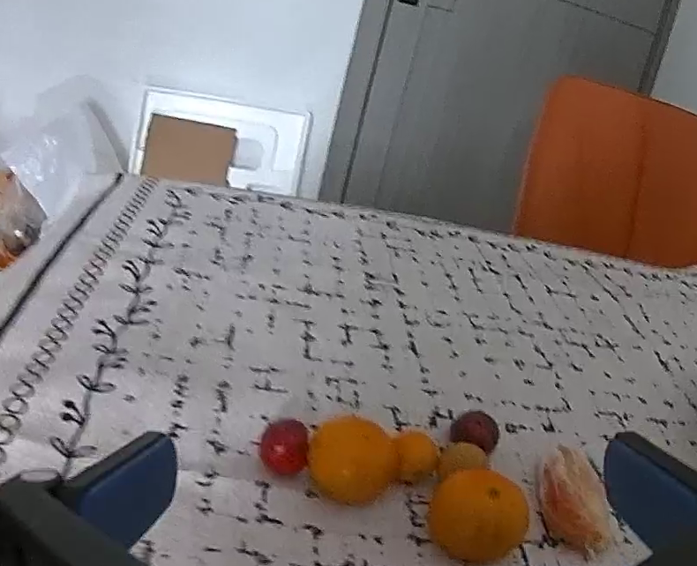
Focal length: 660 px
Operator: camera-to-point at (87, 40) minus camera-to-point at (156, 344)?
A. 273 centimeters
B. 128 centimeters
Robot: B
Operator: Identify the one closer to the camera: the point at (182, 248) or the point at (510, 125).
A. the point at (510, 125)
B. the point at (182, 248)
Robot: B
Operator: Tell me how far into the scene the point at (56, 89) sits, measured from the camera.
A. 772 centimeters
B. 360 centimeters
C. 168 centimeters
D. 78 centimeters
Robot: C
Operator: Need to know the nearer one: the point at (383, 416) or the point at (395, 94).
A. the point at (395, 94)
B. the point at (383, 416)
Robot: B
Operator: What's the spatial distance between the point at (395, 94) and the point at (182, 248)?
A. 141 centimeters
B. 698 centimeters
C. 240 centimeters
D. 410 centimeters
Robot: A
